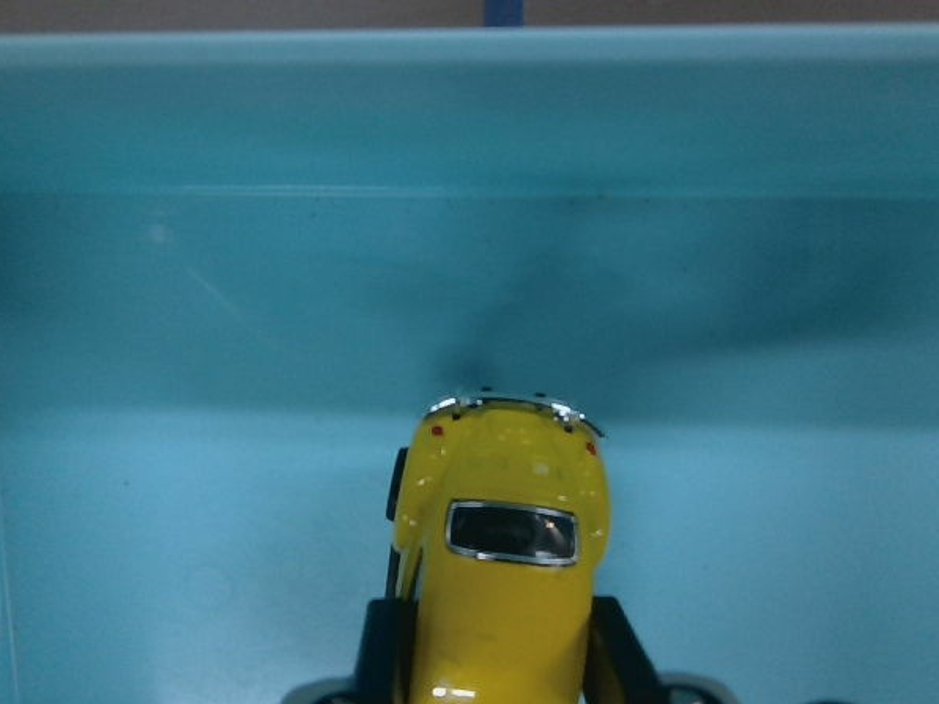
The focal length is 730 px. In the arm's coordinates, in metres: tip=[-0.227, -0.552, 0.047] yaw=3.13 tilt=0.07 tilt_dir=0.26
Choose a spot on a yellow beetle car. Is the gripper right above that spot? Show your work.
Yellow beetle car: at (500, 495)
Where the gripper would land: (493, 647)
Offset right in the image ≈ 0.002 m
Offset up in the image ≈ 0.038 m
Image right, in the arm's axes = (cos(yaw), sin(yaw)) = (cos(3.13), sin(3.13)) = (-1.000, 0.012)
Image up, in the arm's axes = (-sin(yaw), cos(yaw)) = (-0.012, -1.000)
Move = offset right · image right + offset up · image up = 0.002 · (-1.000, 0.012) + 0.038 · (-0.012, -1.000) = (-0.002, -0.038) m
Goal = tip + move = (-0.227, -0.552) + (-0.002, -0.038) = (-0.229, -0.590) m
Length of the move = √((-0.002)² + (-0.038)²) = 0.038 m
Lined up (within 0.02 m)? 0.038 ≥ 0.02, so no
